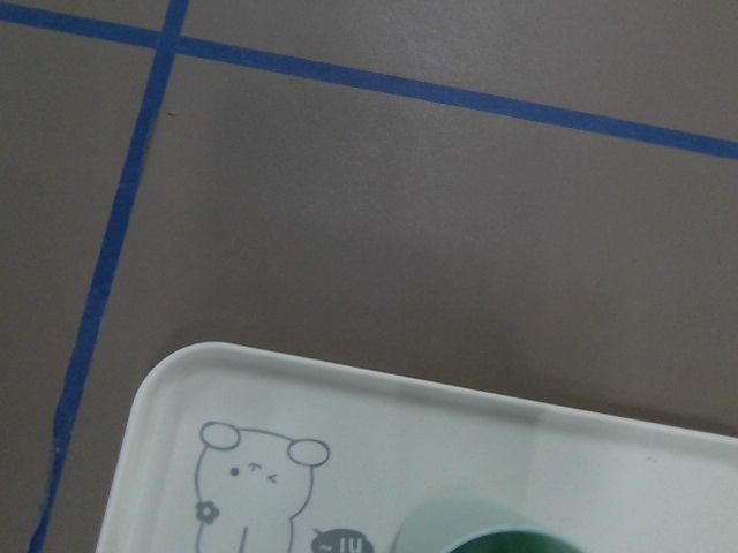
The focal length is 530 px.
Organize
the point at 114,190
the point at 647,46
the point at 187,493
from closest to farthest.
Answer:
1. the point at 187,493
2. the point at 114,190
3. the point at 647,46

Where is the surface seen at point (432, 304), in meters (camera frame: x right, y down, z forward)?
(0.032, 0.015, 0.266)

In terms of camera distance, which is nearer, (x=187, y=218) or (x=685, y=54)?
(x=187, y=218)

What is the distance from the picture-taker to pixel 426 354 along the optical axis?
262 mm

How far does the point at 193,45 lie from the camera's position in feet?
0.91

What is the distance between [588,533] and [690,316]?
0.395 feet

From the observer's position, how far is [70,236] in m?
0.26

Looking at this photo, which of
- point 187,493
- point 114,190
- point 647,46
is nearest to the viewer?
point 187,493

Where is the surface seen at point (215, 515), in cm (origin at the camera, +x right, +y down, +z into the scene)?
(-7.1, 11.1, 24.3)

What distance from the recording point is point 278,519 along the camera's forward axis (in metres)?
0.24

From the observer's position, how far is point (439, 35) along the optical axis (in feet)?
0.94

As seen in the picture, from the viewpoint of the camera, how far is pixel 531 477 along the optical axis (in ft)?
0.83

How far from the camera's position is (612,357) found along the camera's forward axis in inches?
10.52

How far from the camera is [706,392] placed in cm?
26.7

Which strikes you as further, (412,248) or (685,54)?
(685,54)

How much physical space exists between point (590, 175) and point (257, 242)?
0.18 m

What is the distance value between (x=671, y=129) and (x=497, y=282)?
5.11 inches

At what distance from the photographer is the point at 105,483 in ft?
0.81

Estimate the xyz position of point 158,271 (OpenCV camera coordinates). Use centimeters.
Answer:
(-10.3, -0.2, 26.1)

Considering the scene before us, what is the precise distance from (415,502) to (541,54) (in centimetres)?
24.1

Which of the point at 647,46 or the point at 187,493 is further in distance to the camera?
the point at 647,46

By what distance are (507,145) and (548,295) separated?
8.1 centimetres

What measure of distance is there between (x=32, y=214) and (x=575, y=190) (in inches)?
10.82
